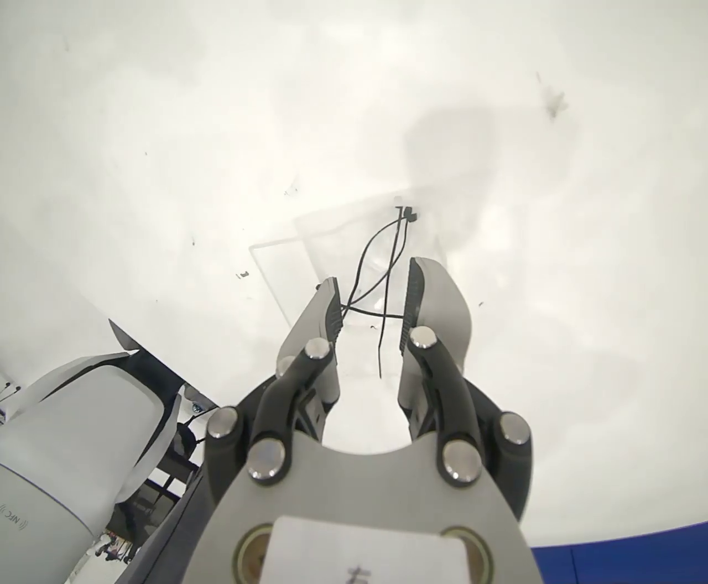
[request] Tell me how far into the scene the spot at pixel x=233, y=423 sits, measured from the camera. Give it in metres. Format: JSON
[reply] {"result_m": 0.068}
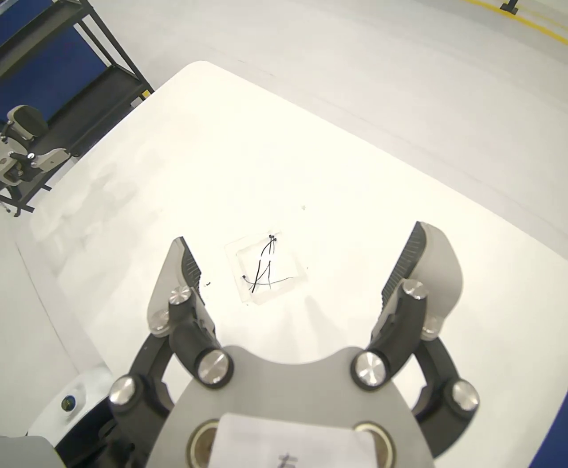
[request] Tell me how far into the scene the spot at pixel x=118, y=134 sits, measured from the camera. Give it in metres. Format: JSON
[reply] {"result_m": 0.503}
